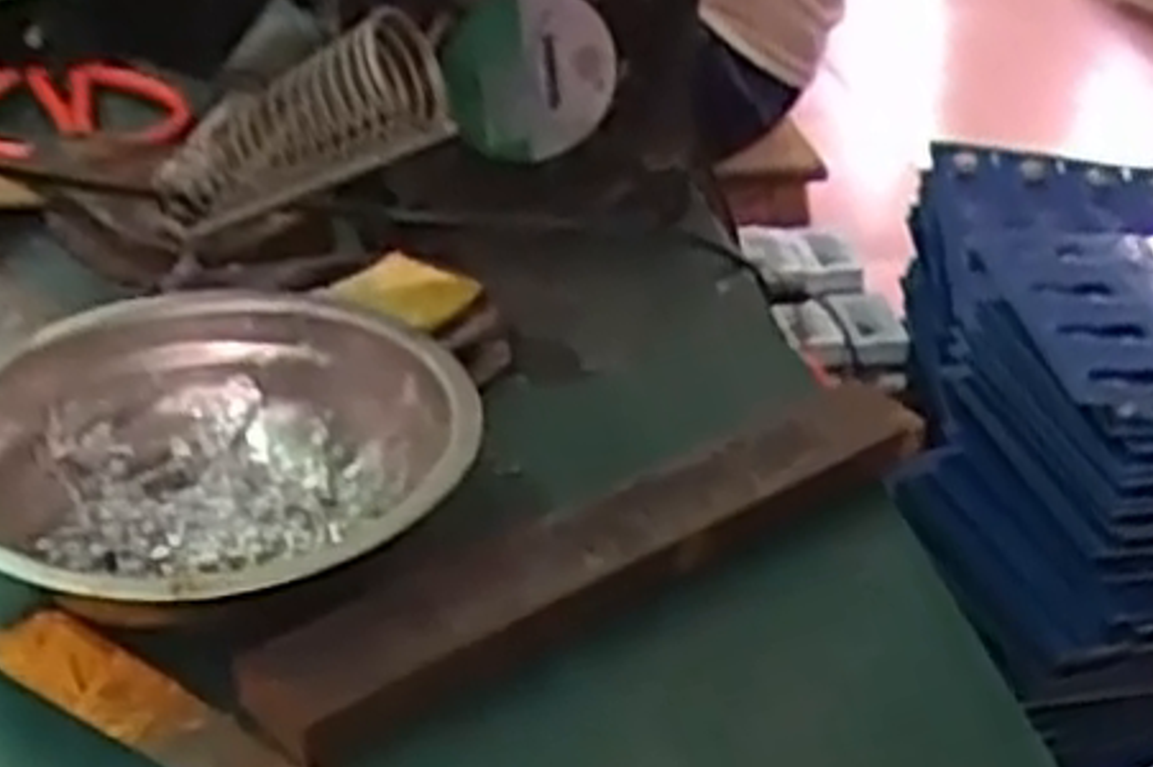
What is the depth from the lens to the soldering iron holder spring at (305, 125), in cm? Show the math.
Edges: (153, 187), (440, 62)
Actual size parallel to the image plane ≈ 8.9 cm
Size in pixels = √((440 − 153)² + (187 − 62)²) = 313 px
Focal length ≈ 1630 px
Depth = focal length × actual size ÷ size in pixels = 1630 × 8.9 ÷ 313 = 46.3 cm
